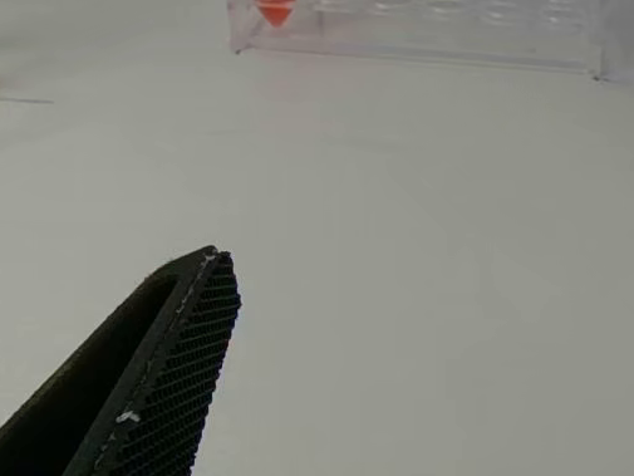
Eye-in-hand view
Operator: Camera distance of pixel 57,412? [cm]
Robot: 9.7 cm, roughly.
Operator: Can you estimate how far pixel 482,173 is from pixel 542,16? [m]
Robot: approx 0.222 m
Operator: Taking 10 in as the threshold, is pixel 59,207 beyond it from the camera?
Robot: yep
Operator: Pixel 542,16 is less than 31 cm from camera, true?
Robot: nope
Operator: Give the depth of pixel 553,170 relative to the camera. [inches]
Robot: It's roughly 16.3 in from the lens.
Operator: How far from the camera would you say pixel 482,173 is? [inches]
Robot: Roughly 16.3 in.
